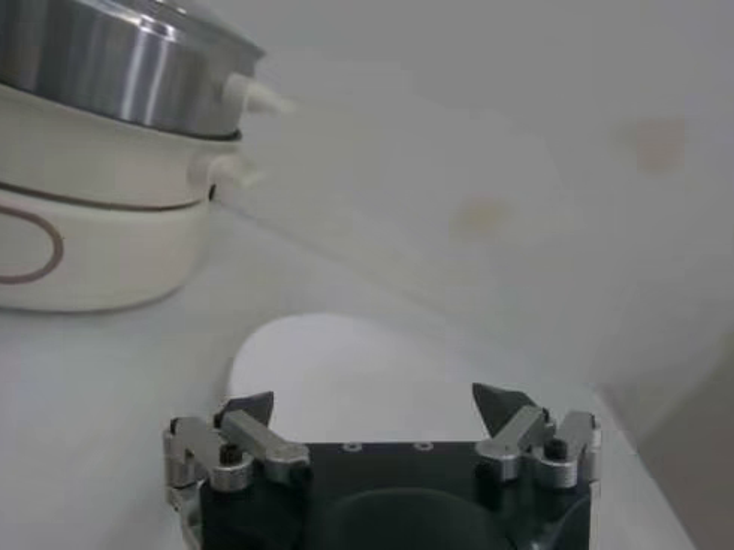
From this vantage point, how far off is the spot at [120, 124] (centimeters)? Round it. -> 30 cm.
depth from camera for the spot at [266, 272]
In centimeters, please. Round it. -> 57 cm.
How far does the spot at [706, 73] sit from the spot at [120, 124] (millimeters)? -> 632 mm.
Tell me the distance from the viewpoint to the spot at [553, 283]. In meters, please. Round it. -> 0.68 m.
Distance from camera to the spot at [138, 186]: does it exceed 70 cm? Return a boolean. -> False
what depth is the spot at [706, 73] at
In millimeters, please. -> 583 mm.
